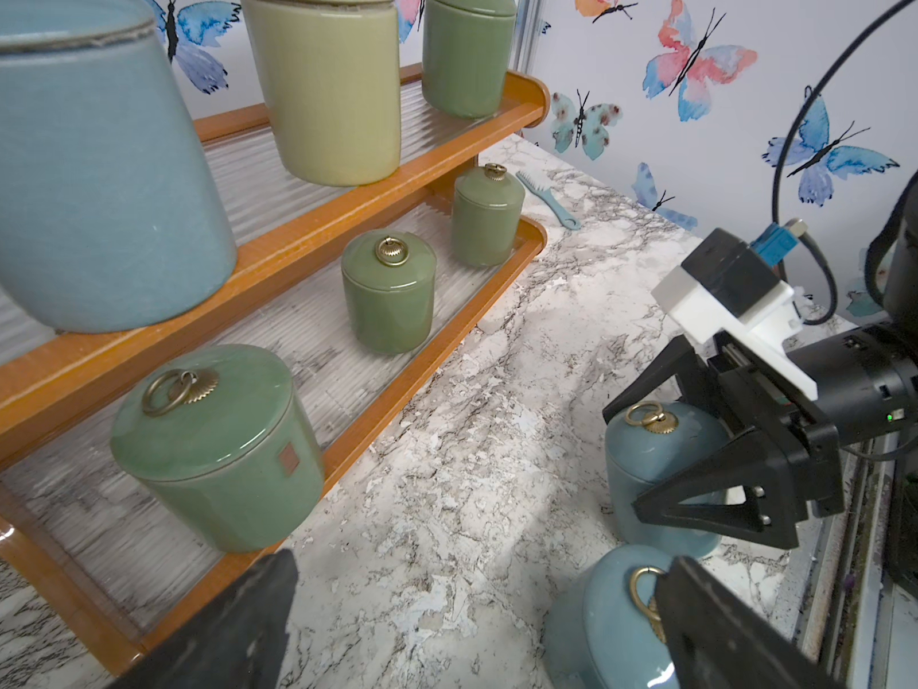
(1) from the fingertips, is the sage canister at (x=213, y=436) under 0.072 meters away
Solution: no
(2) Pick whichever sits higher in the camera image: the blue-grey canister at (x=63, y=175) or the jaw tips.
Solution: the blue-grey canister at (x=63, y=175)
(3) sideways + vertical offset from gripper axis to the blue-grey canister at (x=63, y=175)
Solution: 0.117 meters left, 0.080 meters up
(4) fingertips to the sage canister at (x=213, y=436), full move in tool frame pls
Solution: 0.118 meters left, 0.023 meters down, 0.077 meters forward
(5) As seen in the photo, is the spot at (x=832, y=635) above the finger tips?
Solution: no
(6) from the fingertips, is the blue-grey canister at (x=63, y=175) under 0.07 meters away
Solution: no
